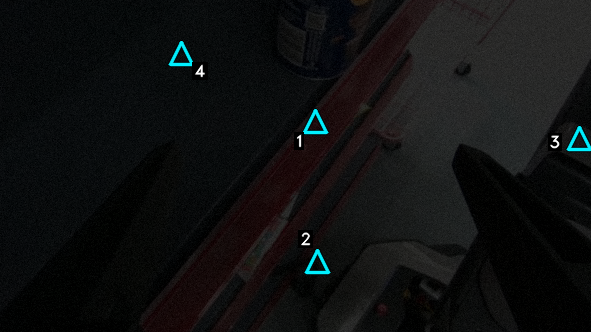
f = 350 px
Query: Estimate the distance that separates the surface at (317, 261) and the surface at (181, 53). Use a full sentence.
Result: The direct distance between the surface at (317, 261) and the surface at (181, 53) works out to 991 mm.
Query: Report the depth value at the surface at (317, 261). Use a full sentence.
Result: From where the picture was taken, the surface at (317, 261) is about 1162 mm away.
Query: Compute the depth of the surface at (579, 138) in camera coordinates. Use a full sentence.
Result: Looking through the camera, the surface at (579, 138) is about 406 mm away.
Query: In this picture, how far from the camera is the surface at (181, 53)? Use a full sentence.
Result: The range from the camera to the surface at (181, 53) is 270 mm.
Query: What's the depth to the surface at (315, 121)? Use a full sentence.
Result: Measured from the camera, the surface at (315, 121) is 253 mm away.
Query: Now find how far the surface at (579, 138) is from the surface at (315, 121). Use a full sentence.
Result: The direct distance between the surface at (315, 121) and the surface at (579, 138) works out to 347 mm.
